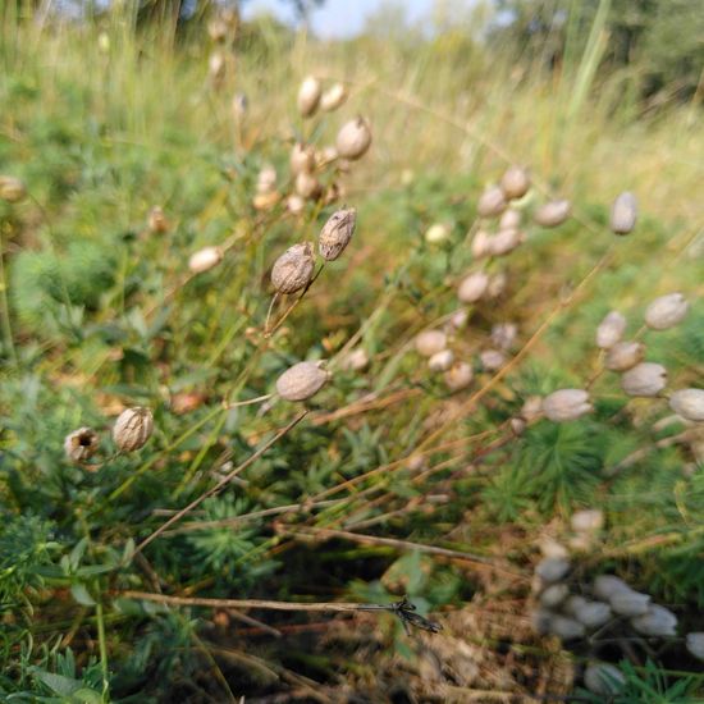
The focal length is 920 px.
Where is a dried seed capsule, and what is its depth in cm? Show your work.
Position in the image: (301, 382)
Edges: (277, 392), (327, 371)
Span in pixels = √((327 - 277)² + (392 - 371)²) = 54 px
True span ≈ 1.4 cm
Depth = focal length · true span / span in pixels = 920 · 1.4 / 54 = 23.9 cm
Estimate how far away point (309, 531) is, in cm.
31.4
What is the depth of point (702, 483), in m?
0.302
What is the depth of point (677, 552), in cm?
31.0
